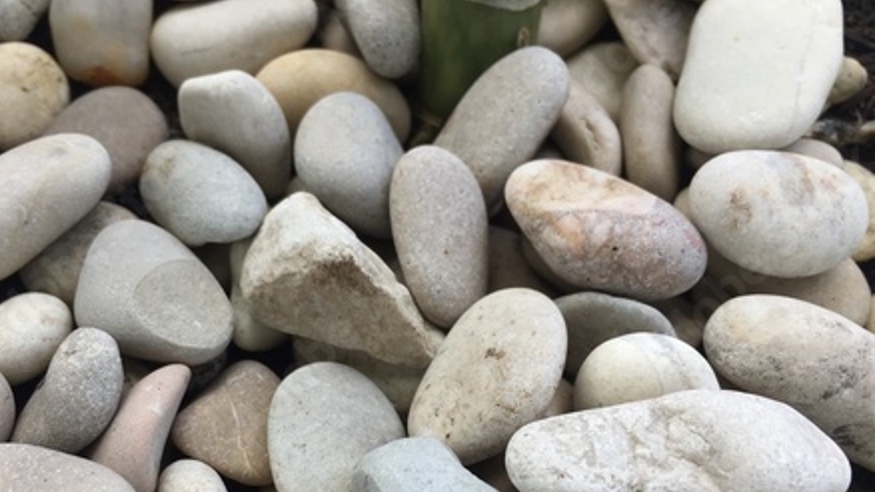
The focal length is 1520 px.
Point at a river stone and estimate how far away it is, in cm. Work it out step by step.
Pixel: (678, 459)
Opposite edges: (510, 459), (846, 459)
Apparent size = 846 - 510 = 336 px
Real size ≈ 7.0 cm
Distance = focal length * real size / apparent size = 1520 * 7.0 / 336 = 31.7 cm
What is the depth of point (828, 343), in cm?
34.5
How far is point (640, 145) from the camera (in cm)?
39.3
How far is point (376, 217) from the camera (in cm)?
38.5
